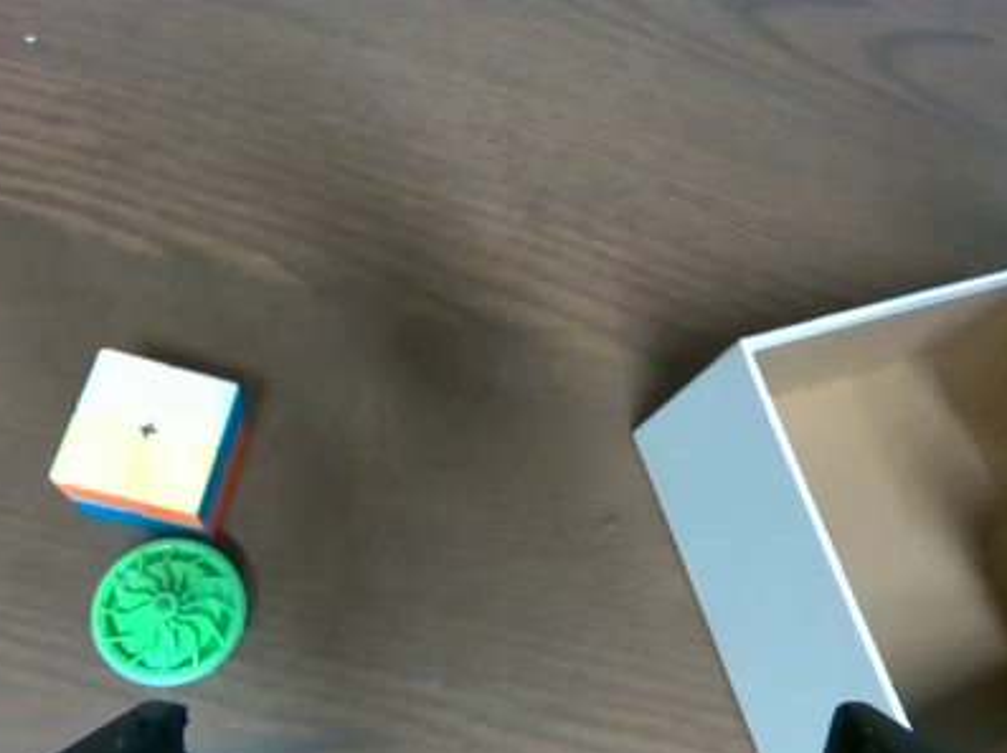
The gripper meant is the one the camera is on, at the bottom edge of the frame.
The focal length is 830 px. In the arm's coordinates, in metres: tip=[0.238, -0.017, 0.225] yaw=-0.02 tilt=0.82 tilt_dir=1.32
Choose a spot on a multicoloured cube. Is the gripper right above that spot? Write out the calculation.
Multicoloured cube: at (145, 434)
Going straight down, the gripper lands at: (340, 741)
Offset right in the image ≈ -0.076 m
Offset up in the image ≈ 0.099 m
Image right, in the arm's axes = (cos(yaw), sin(yaw)) = (cos(-0.02), sin(-0.02)) = (1.000, -0.020)
Image up, in the arm's axes = (-sin(yaw), cos(yaw)) = (0.020, 1.000)
Move = offset right * image right + offset up * image up = -0.076 * (1.000, -0.020) + 0.099 * (0.020, 1.000) = (-0.074, 0.101) m
Target = tip + move = (0.238, -0.017) + (-0.074, 0.101) = (0.164, 0.084) m
Distance to move = sqrt((-0.074)^2 + 0.101^2) = 0.125 m
Lined up (within 0.02 m)? 0.125 >= 0.02, so no
